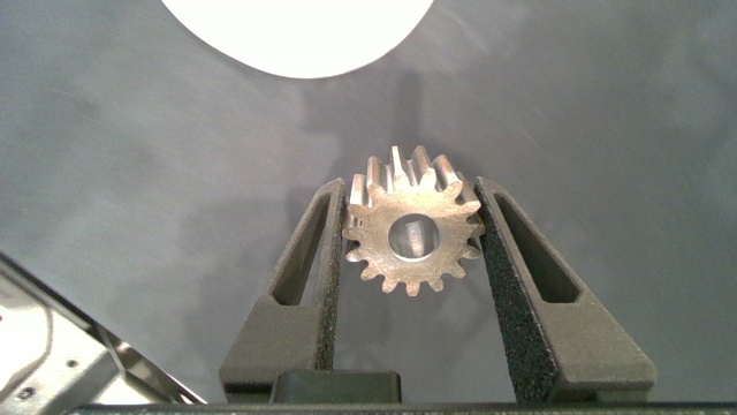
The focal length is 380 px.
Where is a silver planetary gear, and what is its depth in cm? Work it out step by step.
Pixel: (412, 226)
Endpoints: (348, 208), (480, 234)
Size in pixels = sqrt((480 - 348)^2 + (234 - 208)^2) = 135 px
Actual size ≈ 3.8 cm
Distance from the camera = focal length * actual size / size in pixels = 380 * 3.8 / 135 = 10.7 cm
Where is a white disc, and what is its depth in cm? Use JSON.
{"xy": [295, 38], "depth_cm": 17.8}
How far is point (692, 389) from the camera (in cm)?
24.7
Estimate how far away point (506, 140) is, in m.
0.198
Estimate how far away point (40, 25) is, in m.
0.187
